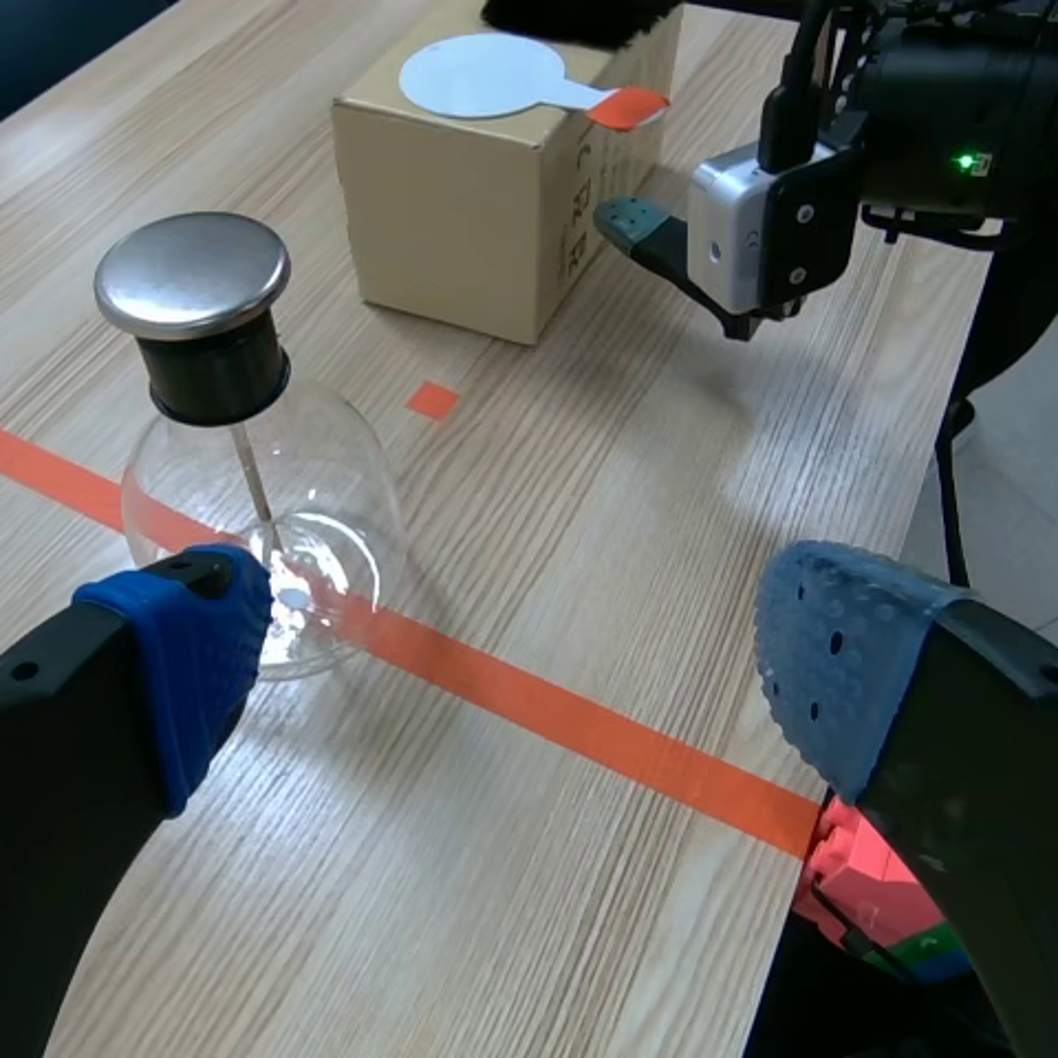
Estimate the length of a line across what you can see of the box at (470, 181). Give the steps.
Actual size ≈ 14.1 cm
Edge pixels: (341, 95), (589, 260)
Apparent size = √((589 − 341)² + (260 − 95)²) = 298 px
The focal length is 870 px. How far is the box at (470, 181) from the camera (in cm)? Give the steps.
Depth = focal length × actual size ÷ apparent size = 870 × 14.1 ÷ 298 = 41.2 cm
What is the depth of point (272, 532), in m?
0.274
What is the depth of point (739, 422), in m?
0.379
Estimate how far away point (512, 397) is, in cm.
39.6
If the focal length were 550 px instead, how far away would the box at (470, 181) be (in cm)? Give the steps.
Depth = focal length × actual size ÷ apparent size = 550 × 14.1 ÷ 298 = 26.0 cm
